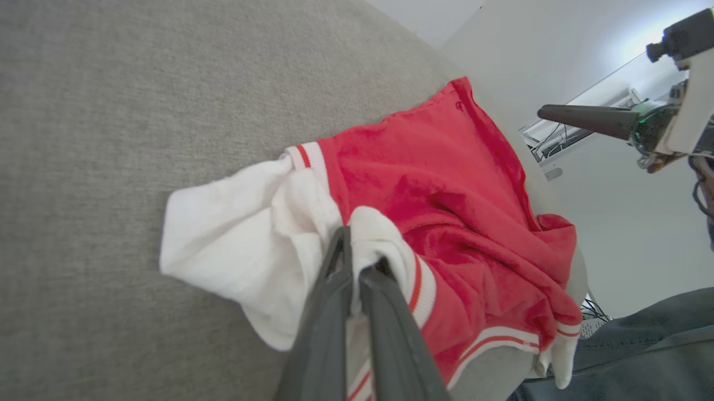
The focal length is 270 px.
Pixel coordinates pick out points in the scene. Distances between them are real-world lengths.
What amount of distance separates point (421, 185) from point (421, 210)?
1.6 centimetres

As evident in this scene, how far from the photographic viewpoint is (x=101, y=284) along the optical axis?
8.5 centimetres

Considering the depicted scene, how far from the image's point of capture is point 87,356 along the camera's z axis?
0.08 metres

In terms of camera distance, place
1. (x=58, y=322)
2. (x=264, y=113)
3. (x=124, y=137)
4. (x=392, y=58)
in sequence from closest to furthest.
(x=58, y=322) < (x=124, y=137) < (x=264, y=113) < (x=392, y=58)

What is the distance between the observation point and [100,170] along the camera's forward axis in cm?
9.4

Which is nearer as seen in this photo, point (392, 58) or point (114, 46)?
point (114, 46)

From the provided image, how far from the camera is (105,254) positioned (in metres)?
0.09

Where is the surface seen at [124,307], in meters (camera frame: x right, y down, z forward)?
(-0.074, 0.037, 0.086)

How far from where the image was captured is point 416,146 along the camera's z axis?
19.9 cm

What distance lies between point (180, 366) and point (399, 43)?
30.2 cm

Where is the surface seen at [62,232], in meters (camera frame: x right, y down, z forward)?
(-0.092, 0.013, 0.083)

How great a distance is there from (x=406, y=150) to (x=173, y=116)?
137 millimetres

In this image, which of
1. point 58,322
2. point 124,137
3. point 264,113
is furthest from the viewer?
point 264,113

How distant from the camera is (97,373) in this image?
0.08m

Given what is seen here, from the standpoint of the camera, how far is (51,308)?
76 millimetres

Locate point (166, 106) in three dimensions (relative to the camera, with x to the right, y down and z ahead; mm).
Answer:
(-80, -37, 116)

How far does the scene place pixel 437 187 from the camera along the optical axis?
0.18 m

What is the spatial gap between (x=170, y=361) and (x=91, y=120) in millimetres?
92

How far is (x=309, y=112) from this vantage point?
0.16m

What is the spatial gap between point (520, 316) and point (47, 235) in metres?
0.27

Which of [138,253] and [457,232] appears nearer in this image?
[138,253]

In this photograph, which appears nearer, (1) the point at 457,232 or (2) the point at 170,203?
(2) the point at 170,203

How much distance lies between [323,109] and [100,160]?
11.2 cm
